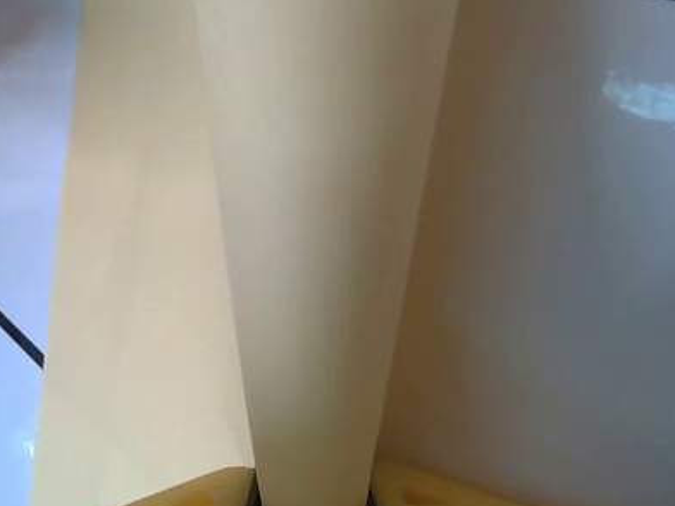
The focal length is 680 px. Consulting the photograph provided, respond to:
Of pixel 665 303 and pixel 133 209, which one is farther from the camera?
pixel 133 209

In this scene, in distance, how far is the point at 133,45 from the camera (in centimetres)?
10.9

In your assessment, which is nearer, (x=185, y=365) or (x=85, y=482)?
(x=185, y=365)

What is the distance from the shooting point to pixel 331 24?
5.1cm

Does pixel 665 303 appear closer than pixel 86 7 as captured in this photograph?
Yes

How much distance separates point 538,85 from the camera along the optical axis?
0.235 feet

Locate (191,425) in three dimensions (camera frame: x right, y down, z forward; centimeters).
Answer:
(-2.5, 3.0, 11.6)

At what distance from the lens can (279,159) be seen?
55 millimetres

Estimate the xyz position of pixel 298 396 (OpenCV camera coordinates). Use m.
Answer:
(-0.004, 0.014, 0.065)

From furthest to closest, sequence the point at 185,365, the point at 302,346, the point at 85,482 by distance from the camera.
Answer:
1. the point at 85,482
2. the point at 185,365
3. the point at 302,346

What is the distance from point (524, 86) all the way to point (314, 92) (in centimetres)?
3.0

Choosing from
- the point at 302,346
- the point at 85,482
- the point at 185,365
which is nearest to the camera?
the point at 302,346

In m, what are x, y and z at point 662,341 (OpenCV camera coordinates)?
(0.032, 0.009, 0.069)

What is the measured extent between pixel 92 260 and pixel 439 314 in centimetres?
7.3

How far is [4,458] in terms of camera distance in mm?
165

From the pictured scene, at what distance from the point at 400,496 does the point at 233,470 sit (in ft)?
0.08

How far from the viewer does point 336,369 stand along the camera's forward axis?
63 mm

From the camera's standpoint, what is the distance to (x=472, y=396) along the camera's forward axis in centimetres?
8.2

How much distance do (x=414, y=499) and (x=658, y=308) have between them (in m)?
0.03

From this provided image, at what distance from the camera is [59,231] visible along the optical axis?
0.13 meters

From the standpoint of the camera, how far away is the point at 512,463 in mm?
81

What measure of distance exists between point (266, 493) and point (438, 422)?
0.079ft
